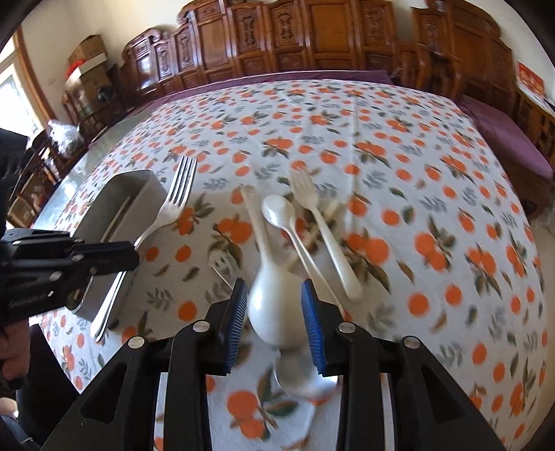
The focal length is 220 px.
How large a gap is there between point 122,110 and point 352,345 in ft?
7.185

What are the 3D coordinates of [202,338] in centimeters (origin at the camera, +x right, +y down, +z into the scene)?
(-2.8, 4.2, 7.0)

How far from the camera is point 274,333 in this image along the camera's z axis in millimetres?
143

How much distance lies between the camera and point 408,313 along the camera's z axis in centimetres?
14.7

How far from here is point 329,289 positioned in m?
0.169

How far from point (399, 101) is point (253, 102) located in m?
0.333

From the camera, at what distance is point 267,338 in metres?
0.146

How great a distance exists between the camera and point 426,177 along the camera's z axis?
0.230 m

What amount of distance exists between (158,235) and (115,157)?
428 mm

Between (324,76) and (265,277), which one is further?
(324,76)

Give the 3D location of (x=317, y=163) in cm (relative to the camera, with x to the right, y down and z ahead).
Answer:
(5.2, -8.0, 27.3)

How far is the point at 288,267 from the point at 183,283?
0.107 m

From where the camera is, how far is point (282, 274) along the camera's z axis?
0.534ft

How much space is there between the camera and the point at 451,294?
144mm

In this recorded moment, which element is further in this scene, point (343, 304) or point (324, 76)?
point (324, 76)

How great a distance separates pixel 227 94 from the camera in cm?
53.8

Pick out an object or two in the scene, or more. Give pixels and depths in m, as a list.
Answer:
- white ladle-shaped spoon [275,301]: 0.149 m

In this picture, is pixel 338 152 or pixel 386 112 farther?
pixel 386 112
